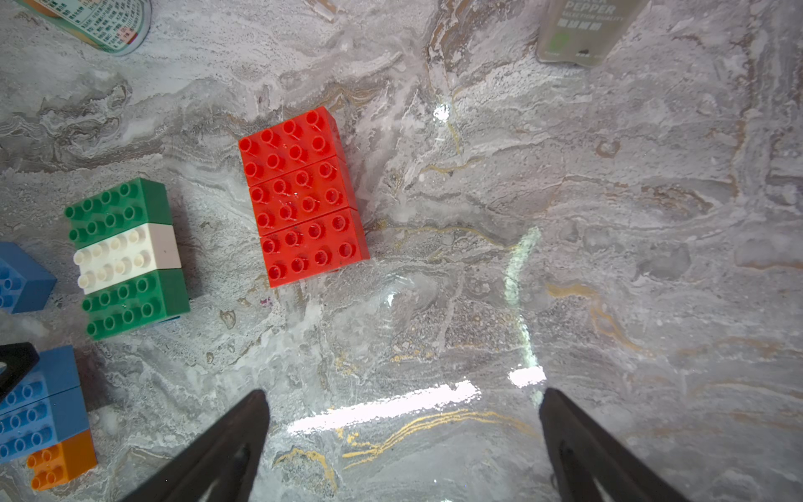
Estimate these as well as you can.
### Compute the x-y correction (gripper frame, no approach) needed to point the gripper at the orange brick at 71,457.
Left 25 centimetres and down 14 centimetres.

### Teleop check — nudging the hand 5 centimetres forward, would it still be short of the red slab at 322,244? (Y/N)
Y.

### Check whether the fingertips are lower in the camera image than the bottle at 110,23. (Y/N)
Y.

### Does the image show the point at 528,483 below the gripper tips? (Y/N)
Y.

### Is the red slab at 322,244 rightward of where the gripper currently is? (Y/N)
N.

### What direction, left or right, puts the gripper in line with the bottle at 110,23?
Left.

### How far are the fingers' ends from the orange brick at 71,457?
30 centimetres.

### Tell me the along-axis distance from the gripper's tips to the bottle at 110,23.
21 centimetres.

